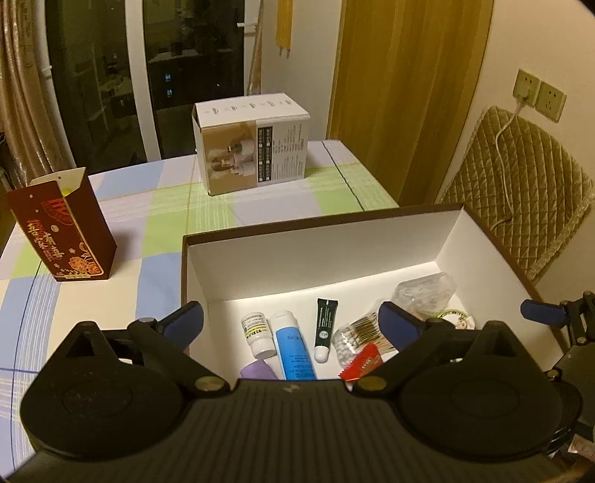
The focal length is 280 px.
**Find the real distance, not the image one, between the table seen at x=123, y=260 and the swabs seen at x=357, y=334. Round it. Tell me briefly.**
They're about 0.34 m apart.

**Find the real distance, not the image one, between the spot at x=385, y=64 and the carton seen at x=253, y=149. Round it. Tell me briefly.**
They're about 0.41 m apart.

**Find the real distance, not the image one, between the spot at x=201, y=52 and the spot at x=369, y=360. Round it. Tell me briefly.**
They're about 1.60 m apart.

**Find the real distance, not the image one, between the spot at x=207, y=192 and the box seen at x=316, y=256. Round it. Tell me briefly.**
They're about 0.26 m apart.

**Find the real distance, not the image one, between the spot at x=238, y=334 and the spot at x=148, y=30. Round it. Tell me briefly.**
They're about 1.55 m apart.

